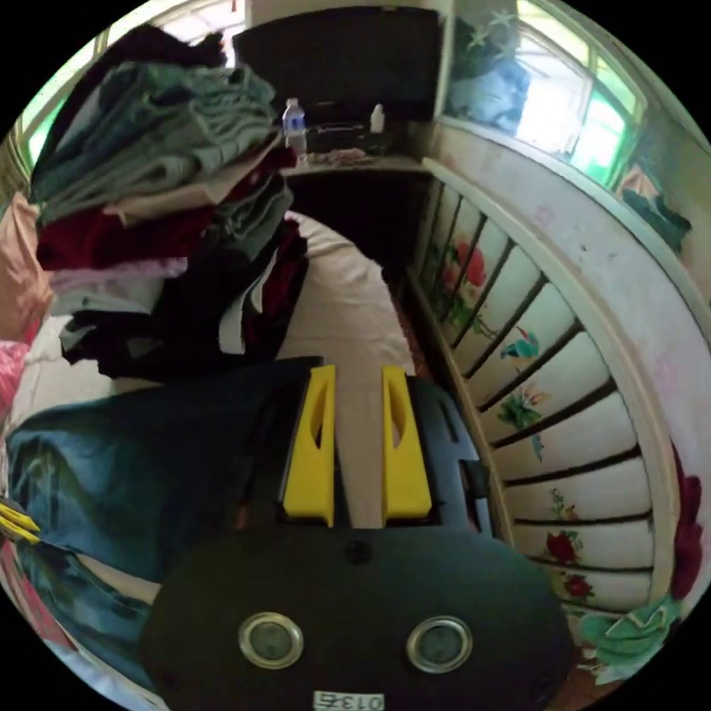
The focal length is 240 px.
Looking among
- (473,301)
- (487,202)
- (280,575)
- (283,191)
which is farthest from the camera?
(473,301)

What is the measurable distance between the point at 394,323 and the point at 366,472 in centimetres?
19.8

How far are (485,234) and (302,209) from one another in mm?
588

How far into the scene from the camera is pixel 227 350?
225mm

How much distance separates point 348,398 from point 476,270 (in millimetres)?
579

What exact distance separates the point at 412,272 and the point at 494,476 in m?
0.909

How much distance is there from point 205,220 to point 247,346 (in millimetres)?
135

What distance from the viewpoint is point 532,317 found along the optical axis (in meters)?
0.434

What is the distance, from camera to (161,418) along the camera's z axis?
0.232 m

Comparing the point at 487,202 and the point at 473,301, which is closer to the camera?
the point at 487,202

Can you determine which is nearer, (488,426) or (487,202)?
(487,202)

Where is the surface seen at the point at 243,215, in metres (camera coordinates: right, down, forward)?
(-0.118, -0.150, 0.209)

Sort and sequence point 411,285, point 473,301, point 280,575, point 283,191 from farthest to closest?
point 411,285
point 473,301
point 283,191
point 280,575

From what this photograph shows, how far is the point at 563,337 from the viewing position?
35.4 centimetres

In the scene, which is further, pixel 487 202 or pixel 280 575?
pixel 487 202

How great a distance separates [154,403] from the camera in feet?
0.790

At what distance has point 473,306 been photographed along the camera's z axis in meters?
0.657

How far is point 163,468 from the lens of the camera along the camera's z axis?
7.96 inches

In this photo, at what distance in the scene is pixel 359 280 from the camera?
370mm

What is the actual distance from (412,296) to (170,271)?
1048mm

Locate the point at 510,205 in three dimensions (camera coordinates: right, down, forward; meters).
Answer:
(0.400, -0.397, 0.463)

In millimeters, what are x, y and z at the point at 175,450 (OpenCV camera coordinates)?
(-213, 108, 215)

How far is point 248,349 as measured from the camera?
0.243 metres
